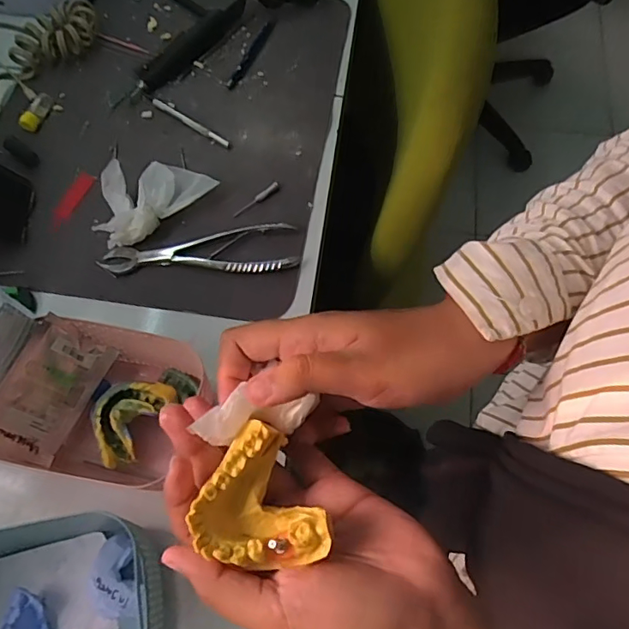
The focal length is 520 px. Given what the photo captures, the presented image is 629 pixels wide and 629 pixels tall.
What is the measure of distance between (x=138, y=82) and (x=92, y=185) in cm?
14.6

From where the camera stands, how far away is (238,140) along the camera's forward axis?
1.957ft

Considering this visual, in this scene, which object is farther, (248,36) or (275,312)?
(248,36)

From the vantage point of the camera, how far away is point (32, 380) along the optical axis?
41.2 cm

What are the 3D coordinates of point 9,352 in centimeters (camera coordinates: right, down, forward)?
(-23.2, 2.9, 39.7)

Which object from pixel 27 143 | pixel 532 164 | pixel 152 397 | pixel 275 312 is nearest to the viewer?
pixel 152 397

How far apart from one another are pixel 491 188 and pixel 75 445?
1393 millimetres

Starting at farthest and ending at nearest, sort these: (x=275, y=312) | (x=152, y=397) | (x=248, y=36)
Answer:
(x=248, y=36) > (x=275, y=312) > (x=152, y=397)

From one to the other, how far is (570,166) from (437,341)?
1516mm

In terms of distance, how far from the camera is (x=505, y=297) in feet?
0.79

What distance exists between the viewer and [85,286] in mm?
523

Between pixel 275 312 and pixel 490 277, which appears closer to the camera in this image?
pixel 490 277

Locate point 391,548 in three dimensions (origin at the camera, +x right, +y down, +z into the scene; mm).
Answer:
(33, 102, 227)

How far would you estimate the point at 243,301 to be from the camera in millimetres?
515

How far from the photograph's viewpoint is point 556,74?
1635 mm

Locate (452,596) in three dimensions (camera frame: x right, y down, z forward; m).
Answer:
(0.057, 0.117, 0.217)

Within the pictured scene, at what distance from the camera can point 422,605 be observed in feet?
0.69

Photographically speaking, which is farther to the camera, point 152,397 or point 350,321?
point 152,397

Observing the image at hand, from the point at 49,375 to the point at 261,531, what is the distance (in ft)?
0.90

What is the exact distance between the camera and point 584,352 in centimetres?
21.9

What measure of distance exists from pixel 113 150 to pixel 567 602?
589 millimetres

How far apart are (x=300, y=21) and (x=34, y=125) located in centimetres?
35.1

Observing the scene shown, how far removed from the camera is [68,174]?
57.7cm
